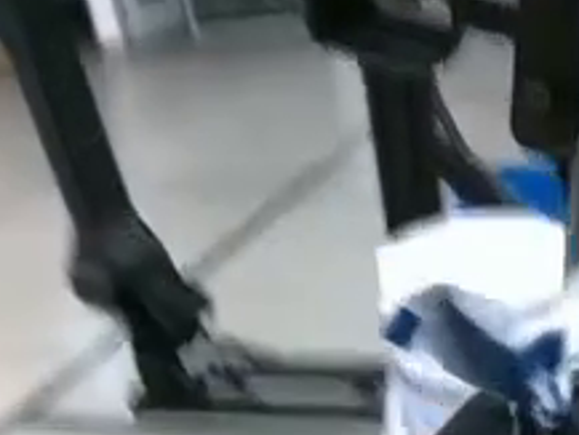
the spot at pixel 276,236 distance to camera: 11 feet
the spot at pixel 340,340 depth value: 8 feet
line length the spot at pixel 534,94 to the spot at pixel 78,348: 9 feet
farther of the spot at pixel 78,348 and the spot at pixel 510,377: the spot at pixel 78,348
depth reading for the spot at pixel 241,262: 10 feet
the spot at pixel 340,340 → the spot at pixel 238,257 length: 3 feet
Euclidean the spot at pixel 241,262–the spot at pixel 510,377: 10 feet
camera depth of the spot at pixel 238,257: 11 feet
